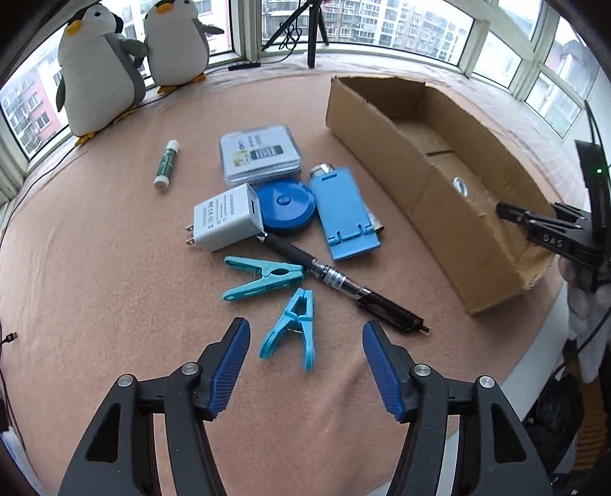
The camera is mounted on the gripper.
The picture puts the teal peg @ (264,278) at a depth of 15 cm.
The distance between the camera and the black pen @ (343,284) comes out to 16 cm.
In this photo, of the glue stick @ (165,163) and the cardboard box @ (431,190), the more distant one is the glue stick.
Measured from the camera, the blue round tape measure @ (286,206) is 18 cm away.
